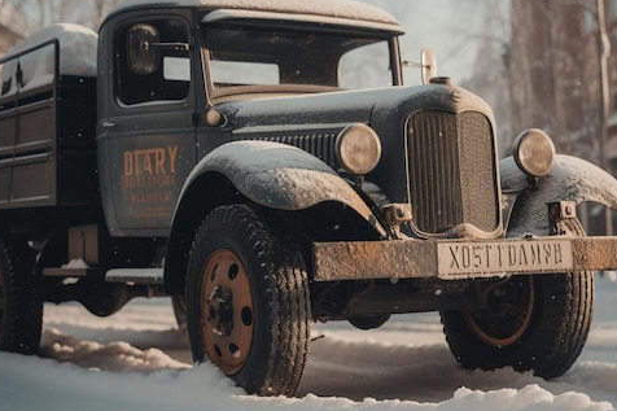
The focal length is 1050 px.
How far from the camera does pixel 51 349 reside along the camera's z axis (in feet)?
29.7

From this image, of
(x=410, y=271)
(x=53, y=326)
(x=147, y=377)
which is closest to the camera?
(x=410, y=271)

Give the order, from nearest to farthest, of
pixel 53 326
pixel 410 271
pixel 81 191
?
1. pixel 410 271
2. pixel 81 191
3. pixel 53 326

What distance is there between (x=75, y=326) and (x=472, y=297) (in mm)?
6698

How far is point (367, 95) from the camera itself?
6.06 metres

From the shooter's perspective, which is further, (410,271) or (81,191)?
(81,191)

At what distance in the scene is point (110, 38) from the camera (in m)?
7.25

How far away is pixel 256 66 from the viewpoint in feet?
23.1

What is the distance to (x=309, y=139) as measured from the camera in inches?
243

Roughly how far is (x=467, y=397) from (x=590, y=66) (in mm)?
26236

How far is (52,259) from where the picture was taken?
27.7ft

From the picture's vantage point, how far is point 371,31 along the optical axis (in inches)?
294

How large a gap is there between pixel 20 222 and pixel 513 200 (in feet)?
14.2

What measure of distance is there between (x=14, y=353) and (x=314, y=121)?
145 inches

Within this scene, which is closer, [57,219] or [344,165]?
[344,165]

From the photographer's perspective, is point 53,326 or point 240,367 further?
point 53,326

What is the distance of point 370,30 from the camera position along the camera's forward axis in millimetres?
7459

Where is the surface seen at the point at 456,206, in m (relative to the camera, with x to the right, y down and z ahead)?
(0.83, 0.01, 5.93)

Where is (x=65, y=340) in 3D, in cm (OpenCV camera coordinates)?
(-224, 124, 967)

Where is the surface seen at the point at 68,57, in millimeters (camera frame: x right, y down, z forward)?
(-1786, -1097, 7763)

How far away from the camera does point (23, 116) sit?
8.08 metres

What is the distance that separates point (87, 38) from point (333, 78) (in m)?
2.00

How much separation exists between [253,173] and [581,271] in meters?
2.09
